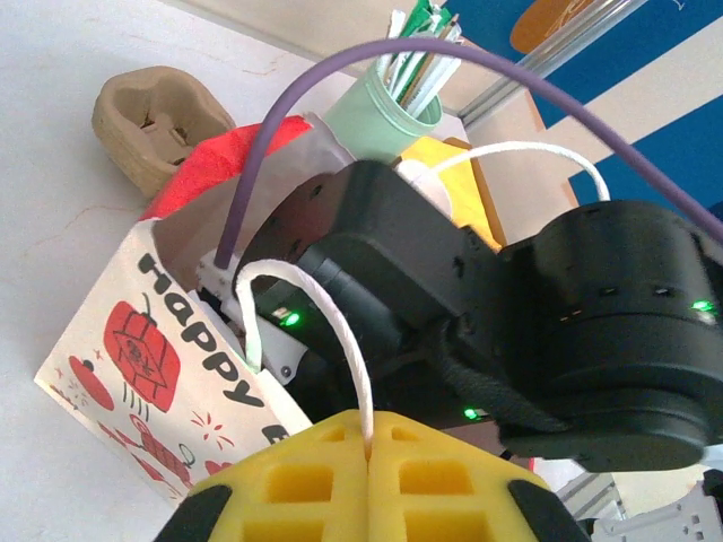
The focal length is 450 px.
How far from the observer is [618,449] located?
13.2 centimetres

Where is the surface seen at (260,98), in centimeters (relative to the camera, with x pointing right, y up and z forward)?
(-13.3, 22.3, 57.6)

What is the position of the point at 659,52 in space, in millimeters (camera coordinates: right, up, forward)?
(495, 363, 733)

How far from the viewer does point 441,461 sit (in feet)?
0.23

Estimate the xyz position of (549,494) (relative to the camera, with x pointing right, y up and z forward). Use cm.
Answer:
(2.6, -3.1, 6.1)

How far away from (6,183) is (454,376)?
1.289ft

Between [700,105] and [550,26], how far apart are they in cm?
28.8

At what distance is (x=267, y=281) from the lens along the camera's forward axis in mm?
143

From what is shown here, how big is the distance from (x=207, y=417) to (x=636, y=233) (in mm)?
182

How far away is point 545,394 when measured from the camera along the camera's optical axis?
140 millimetres

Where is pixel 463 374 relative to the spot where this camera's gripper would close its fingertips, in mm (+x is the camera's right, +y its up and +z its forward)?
(31, 1, 51)

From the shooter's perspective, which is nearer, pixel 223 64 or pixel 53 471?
pixel 53 471

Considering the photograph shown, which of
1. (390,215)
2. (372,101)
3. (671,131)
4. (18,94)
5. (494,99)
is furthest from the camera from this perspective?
(494,99)

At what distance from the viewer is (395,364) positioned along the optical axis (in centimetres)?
16.2

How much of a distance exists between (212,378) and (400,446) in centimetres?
11.5

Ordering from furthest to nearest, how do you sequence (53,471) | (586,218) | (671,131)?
(671,131) → (53,471) → (586,218)

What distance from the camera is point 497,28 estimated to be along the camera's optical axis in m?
0.78

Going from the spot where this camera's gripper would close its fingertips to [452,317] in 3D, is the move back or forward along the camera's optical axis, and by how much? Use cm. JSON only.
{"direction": "forward", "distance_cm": 4.9}

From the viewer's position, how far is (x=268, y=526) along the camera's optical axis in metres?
0.06

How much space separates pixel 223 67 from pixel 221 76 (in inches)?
0.65

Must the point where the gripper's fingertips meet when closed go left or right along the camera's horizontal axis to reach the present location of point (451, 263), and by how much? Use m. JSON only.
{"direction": "right", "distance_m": 0.028}

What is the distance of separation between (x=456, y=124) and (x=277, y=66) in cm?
43.2

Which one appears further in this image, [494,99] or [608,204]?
[494,99]

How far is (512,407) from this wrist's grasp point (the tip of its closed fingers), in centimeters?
7.0

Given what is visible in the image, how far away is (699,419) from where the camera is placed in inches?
4.95

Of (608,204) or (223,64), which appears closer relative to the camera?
(608,204)

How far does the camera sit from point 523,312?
0.556 feet
